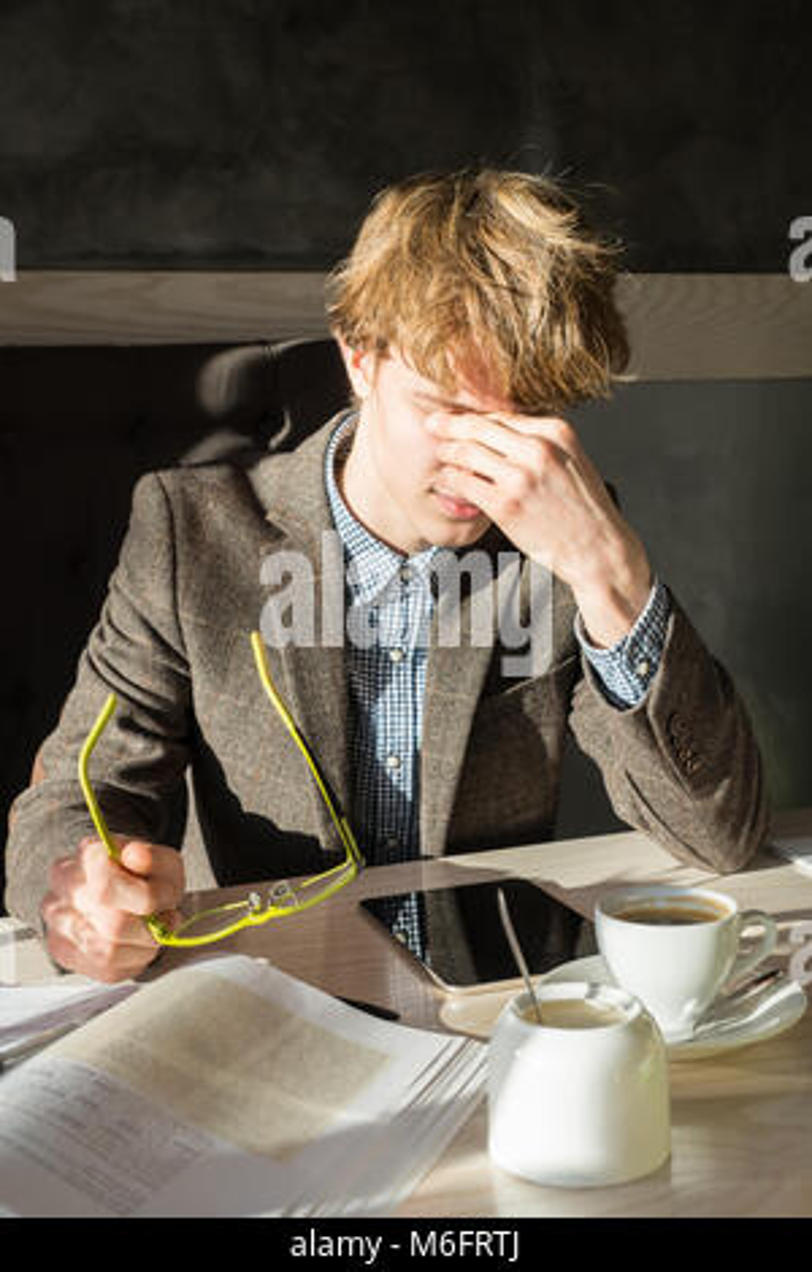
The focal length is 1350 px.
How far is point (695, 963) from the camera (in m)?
0.778
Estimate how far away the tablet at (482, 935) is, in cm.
96.4
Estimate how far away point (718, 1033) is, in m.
0.817
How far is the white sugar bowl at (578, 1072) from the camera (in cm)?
63.0
